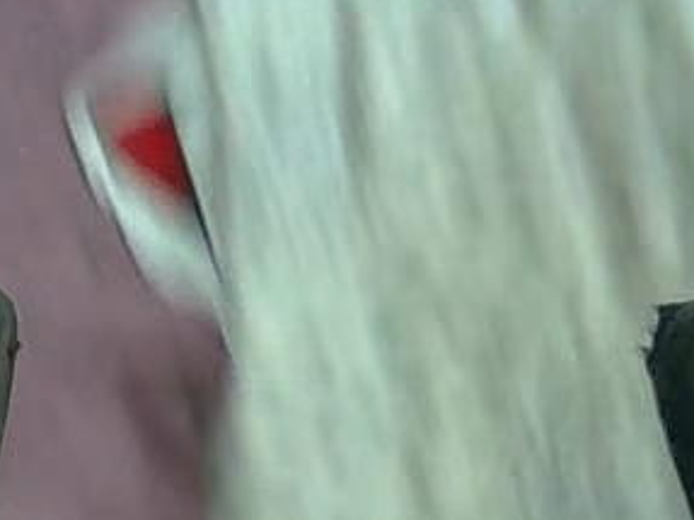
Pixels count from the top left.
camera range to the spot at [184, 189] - 289 mm
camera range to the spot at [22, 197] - 261 mm
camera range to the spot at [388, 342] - 267 mm
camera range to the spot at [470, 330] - 269 mm
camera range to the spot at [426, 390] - 257 mm
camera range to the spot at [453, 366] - 262 mm
